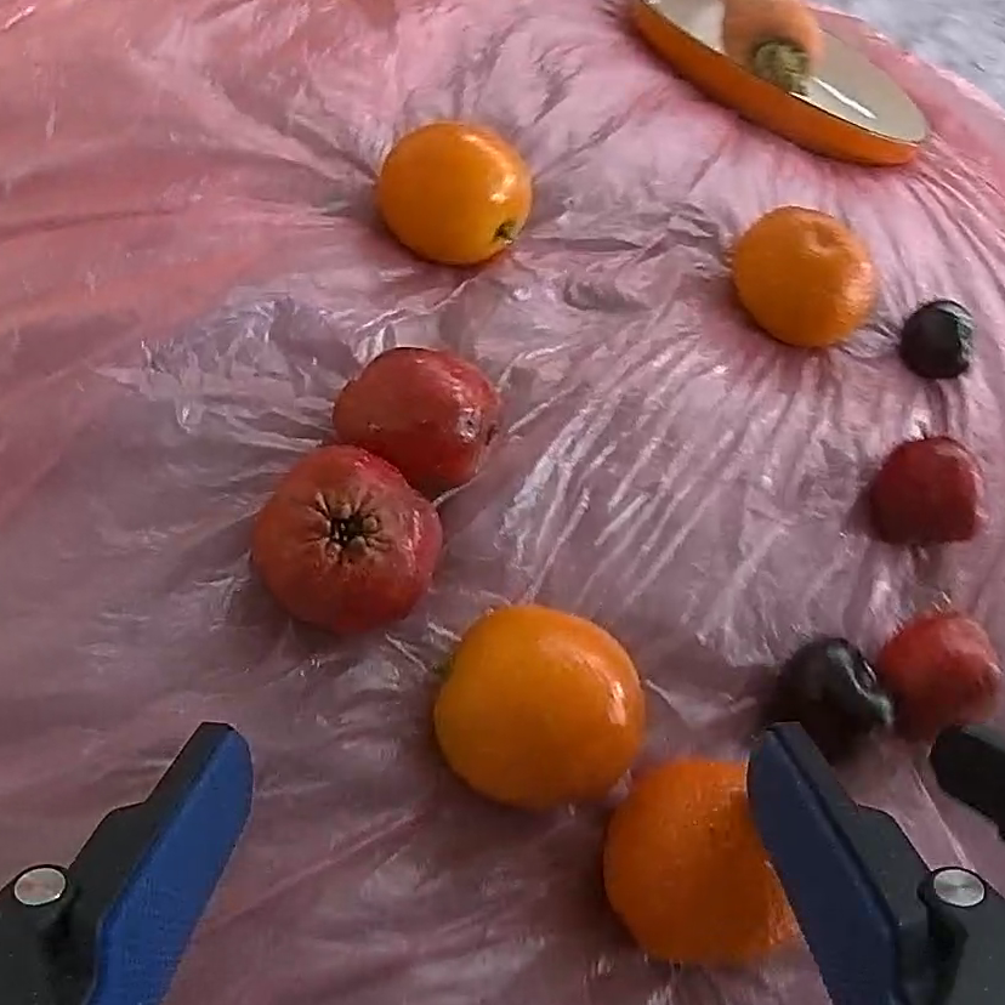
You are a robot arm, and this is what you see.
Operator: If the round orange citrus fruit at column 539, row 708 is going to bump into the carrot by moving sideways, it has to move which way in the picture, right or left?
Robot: Right
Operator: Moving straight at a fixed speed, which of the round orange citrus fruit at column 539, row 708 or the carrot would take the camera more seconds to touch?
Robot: The carrot
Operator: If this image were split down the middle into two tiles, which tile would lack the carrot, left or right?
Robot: Left
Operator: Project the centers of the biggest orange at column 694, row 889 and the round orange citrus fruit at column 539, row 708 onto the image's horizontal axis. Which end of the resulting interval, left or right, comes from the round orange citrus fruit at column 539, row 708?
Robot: Left
